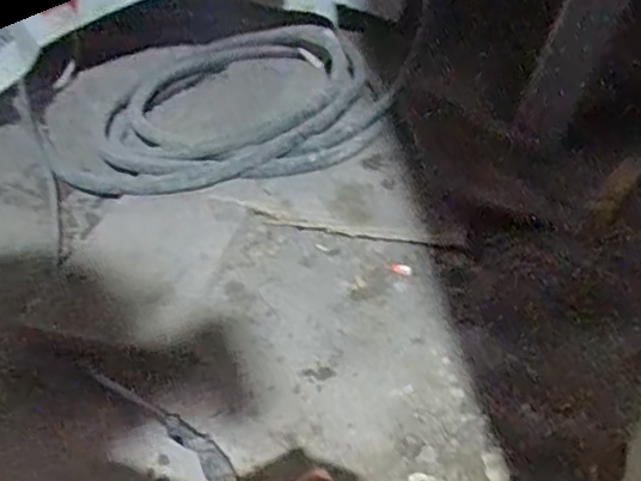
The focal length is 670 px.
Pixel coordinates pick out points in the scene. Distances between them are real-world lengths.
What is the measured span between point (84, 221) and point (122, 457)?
0.501 meters

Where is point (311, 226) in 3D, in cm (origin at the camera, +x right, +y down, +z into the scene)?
(-1.3, -1.9, 93.9)

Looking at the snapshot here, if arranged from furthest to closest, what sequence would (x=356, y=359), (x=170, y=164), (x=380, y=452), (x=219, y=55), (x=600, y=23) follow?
(x=219, y=55), (x=170, y=164), (x=600, y=23), (x=356, y=359), (x=380, y=452)

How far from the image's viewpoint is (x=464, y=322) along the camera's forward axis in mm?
775

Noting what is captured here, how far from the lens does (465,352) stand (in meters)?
0.731

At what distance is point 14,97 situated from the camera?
114.6cm

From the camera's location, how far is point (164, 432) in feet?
2.059

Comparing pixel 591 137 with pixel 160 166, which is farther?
pixel 160 166

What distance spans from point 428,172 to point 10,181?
729mm

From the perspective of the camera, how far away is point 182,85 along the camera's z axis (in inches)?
53.19

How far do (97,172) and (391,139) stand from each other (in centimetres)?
48.5

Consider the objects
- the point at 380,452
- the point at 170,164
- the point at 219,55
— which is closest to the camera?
the point at 380,452

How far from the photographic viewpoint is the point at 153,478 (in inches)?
24.87

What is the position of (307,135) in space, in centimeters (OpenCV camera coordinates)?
(-2.0, -16.4, 104.7)

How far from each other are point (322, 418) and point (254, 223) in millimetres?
337

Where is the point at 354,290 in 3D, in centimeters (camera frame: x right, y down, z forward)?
(4.3, 6.3, 84.9)

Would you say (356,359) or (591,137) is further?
(591,137)

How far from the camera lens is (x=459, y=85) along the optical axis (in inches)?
40.19

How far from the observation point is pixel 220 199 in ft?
3.121

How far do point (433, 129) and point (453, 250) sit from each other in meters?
0.214

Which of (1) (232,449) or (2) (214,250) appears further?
(2) (214,250)

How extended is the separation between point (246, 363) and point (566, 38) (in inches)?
22.67

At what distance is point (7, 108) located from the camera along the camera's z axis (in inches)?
47.97
